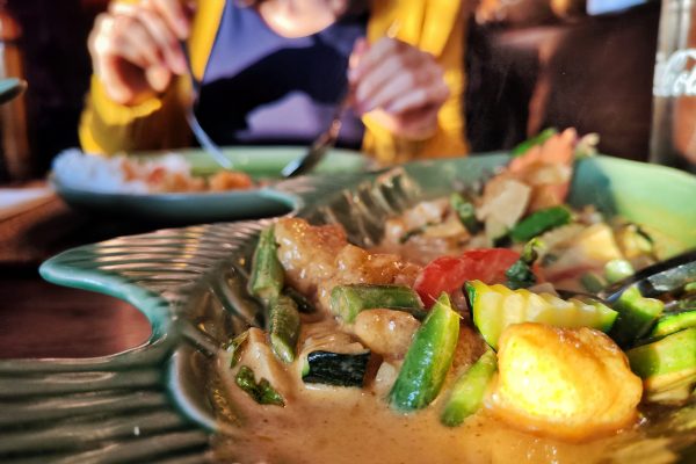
Q1. Tell me the distance between the white rice near 110,171 and the teal plate in background near 222,200. (Unit: cm)
A1. 16.9 centimeters

Q2. Which has the larger distance to the camera, the teal plate in background near 222,200 or the white rice near 110,171?
A2. the white rice

Q3. Which sits in front relative to the camera, the spot at 604,30 or the spot at 530,204?
A3. the spot at 530,204

Q4. The spot at 21,375 — depth? (Unit: cm)
A4. 42.5 centimeters

Q5. Let me know the depth of the spot at 128,143. (Unit: cm)
A5. 123.9 centimeters

Q6. I need the actual distance from the spot at 530,204 to the spot at 604,30, not the on-screen one. (Unit: cm)
A6. 23.3 centimeters

